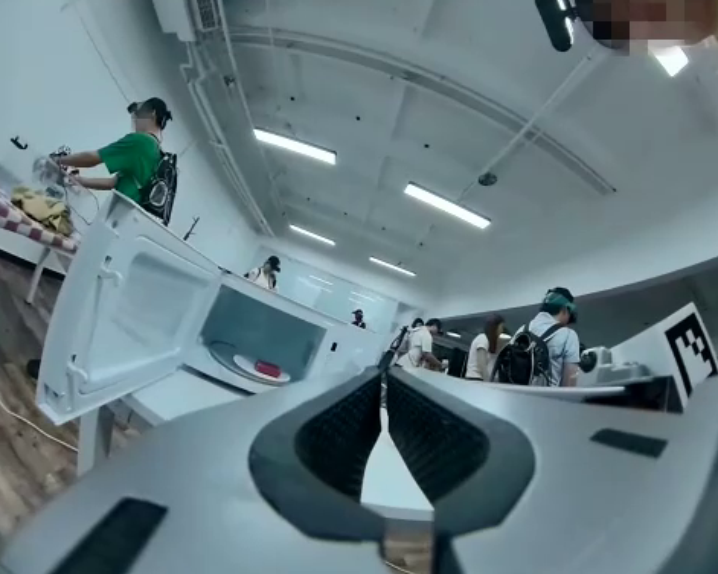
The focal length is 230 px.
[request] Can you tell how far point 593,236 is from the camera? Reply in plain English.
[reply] The distance from the camera to point 593,236 is 1.740 m.
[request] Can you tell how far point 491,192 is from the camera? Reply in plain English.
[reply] The distance from the camera to point 491,192 is 2.680 m.
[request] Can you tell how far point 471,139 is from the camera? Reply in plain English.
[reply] The distance from the camera to point 471,139 is 2.138 m.
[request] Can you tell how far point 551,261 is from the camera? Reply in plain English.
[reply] The distance from the camera to point 551,261 is 2.295 m.
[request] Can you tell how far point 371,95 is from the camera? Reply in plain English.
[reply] The distance from the camera to point 371,95 is 2.144 m.
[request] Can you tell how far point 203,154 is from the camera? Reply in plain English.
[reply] The distance from the camera to point 203,154 is 3.082 m.
